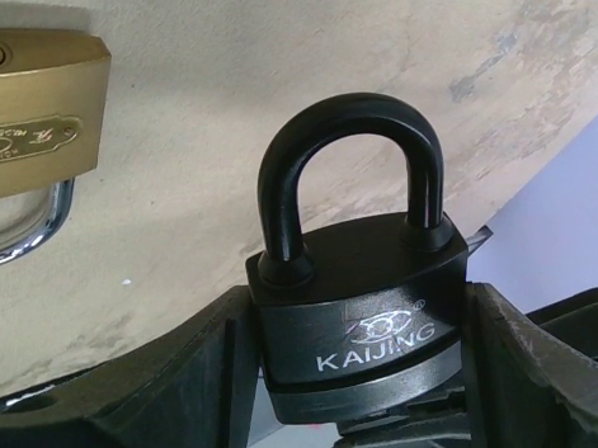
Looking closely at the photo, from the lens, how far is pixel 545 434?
0.228 ft

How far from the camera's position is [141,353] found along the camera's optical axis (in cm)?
10.1

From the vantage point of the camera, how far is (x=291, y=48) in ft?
0.728

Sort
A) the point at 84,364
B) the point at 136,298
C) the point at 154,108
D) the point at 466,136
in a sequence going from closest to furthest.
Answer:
the point at 154,108 → the point at 136,298 → the point at 84,364 → the point at 466,136

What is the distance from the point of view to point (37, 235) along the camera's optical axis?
222 mm

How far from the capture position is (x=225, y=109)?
23.3cm

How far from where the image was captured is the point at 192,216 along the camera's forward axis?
29.0 centimetres

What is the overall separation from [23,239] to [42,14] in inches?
3.70

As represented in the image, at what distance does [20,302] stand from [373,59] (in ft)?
0.647

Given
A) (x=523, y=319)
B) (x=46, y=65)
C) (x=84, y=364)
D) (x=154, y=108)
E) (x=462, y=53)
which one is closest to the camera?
(x=523, y=319)

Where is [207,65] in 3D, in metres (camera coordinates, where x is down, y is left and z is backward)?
(-0.058, 0.033, -0.206)

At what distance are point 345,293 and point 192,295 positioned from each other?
265 mm

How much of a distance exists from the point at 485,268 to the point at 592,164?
0.713 ft

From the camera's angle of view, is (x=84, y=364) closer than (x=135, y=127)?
No

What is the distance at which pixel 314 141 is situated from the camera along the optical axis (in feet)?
0.355

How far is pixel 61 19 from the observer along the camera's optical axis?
6.42 inches

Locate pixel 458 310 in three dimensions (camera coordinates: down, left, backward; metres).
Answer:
(0.022, -0.040, -0.134)

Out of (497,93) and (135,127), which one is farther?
(497,93)

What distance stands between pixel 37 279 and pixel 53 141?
10.9cm

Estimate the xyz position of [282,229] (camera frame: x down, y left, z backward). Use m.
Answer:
(0.001, 0.003, -0.119)

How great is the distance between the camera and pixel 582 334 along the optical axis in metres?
0.212

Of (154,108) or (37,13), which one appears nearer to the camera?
(37,13)

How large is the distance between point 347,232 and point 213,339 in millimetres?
45
